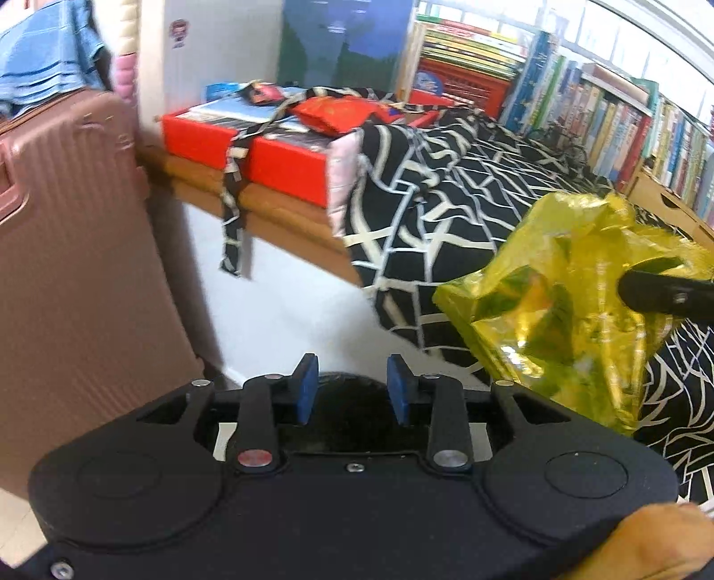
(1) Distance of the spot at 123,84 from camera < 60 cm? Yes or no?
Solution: yes
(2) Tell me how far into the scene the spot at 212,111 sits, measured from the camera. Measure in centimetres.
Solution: about 37.0 cm
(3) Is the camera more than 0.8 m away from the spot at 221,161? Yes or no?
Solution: no
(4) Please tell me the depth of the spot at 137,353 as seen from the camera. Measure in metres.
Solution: about 0.430 m
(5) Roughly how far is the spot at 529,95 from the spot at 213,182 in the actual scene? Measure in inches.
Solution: about 26.7 in
